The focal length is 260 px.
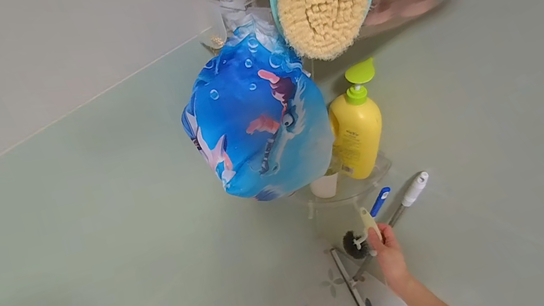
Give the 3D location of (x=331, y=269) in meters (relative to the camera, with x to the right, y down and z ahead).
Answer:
(0.276, 0.542, 1.190)

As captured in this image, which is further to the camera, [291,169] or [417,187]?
[417,187]

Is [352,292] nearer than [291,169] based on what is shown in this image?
No

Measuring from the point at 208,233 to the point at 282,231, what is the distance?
353 millimetres

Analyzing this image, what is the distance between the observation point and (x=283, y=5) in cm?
21.0

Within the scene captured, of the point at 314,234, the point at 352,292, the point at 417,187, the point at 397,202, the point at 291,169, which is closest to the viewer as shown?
the point at 291,169

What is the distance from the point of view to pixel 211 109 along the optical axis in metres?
0.26

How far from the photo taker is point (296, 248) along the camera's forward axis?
123.9 cm

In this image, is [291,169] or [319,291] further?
[319,291]

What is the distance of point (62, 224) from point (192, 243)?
55.8 centimetres

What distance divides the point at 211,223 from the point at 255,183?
1.01 metres

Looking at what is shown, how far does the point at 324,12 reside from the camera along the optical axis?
8.36 inches

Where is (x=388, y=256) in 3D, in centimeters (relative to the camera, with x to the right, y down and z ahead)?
(22.4, 19.9, 49.3)

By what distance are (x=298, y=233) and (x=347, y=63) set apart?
0.93m

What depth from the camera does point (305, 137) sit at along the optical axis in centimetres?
27.8

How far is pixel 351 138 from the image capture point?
1.655 feet

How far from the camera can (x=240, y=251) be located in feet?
3.94

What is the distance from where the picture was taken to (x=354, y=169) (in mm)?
576

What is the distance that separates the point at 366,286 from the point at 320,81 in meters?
0.97

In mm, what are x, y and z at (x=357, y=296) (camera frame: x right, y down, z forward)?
(371, 621, 1107)

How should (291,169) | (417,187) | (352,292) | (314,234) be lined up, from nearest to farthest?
1. (291,169)
2. (417,187)
3. (352,292)
4. (314,234)

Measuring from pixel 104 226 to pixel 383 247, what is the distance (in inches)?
31.05

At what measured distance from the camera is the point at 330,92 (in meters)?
0.58
